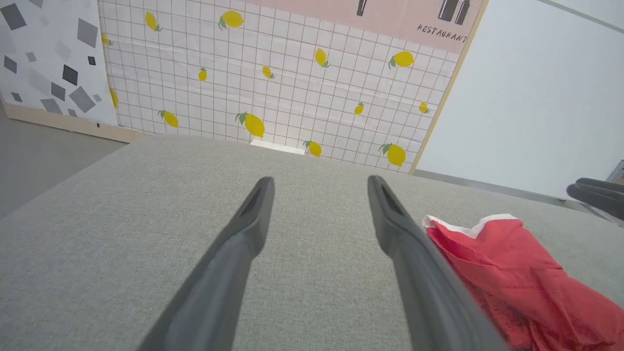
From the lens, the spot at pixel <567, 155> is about 109 centimetres away.
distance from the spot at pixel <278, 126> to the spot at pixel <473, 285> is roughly 82 centimetres
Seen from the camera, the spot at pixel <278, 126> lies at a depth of 94 centimetres.
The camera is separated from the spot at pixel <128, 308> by 17 centimetres.
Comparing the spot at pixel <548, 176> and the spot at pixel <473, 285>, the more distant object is the spot at pixel <548, 176>.
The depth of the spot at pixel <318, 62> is 81 centimetres.
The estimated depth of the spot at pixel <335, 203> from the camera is 32 centimetres.
